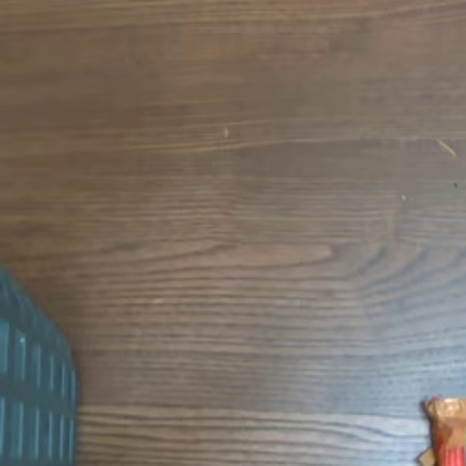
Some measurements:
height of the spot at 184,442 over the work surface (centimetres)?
0 cm.
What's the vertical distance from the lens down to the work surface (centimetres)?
42 cm.
